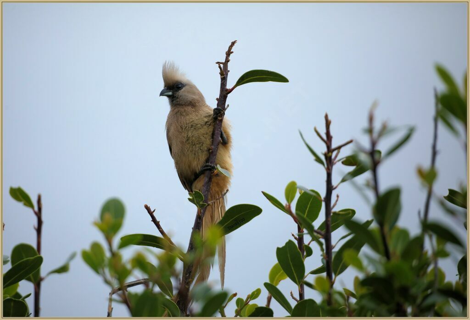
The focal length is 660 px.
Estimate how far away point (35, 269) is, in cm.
63.2
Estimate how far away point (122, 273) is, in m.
0.526
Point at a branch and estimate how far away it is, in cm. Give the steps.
Position in the image: (206, 184)
Opposite edges: (181, 314), (232, 42)
Size in the image = sqrt((232 - 181)**2 + (314 - 42)**2) = 277 px
Actual size ~ 32.3 cm
Distance = focal length * actual size / size in the image = 660 * 32.3 / 277 = 77.0 cm
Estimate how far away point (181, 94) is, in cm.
114.1
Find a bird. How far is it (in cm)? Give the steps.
Position in the image: (197, 151)
Opposite edges: (173, 63), (221, 286)
Size in the image = sqrt((221 - 173)**2 + (286 - 63)**2) = 228 px
Actual size ~ 36.4 cm
Distance = focal length * actual size / size in the image = 660 * 36.4 / 228 = 105.4 cm
